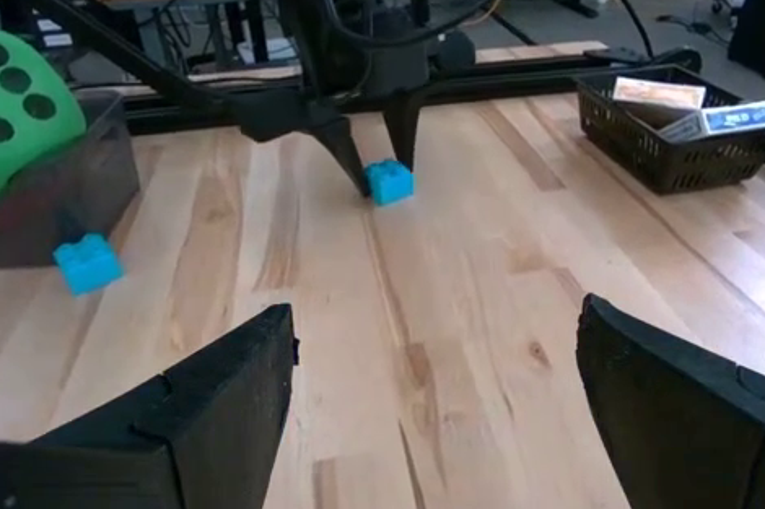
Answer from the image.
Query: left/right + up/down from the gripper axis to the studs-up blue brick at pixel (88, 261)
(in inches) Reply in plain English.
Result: It's 8.4 inches left and 3.1 inches down.
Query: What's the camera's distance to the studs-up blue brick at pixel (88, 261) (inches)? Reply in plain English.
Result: I'd say 13.7 inches.
